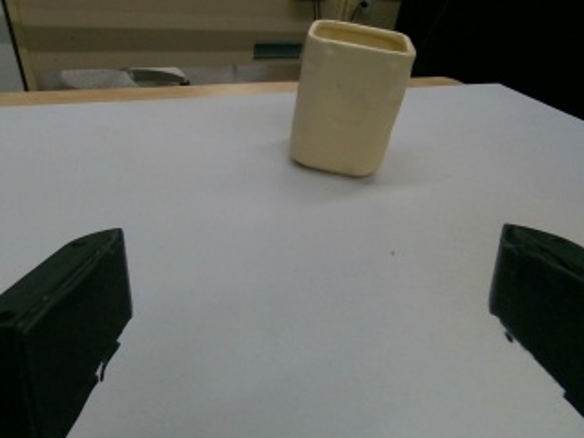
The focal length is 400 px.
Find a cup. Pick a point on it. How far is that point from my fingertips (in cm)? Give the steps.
Where the fingertips would meet: pixel (302, 245), depth ≈ 11.4 cm
Cup: pixel (358, 57), depth ≈ 28.7 cm
Ahead = object depth - fingertip depth = 28.7 - 11.4 = 17.3 cm
Right of the fingertips ≈ 5.6 cm
Down from the fingertips ≈ -12.5 cm
Distance = √(ahead² + right² + down²) = √(17.3² + 5.6² + (-12.5)²) = 22.1 cm
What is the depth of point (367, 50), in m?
0.283
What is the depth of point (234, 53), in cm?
151.4
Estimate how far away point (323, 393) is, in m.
0.187
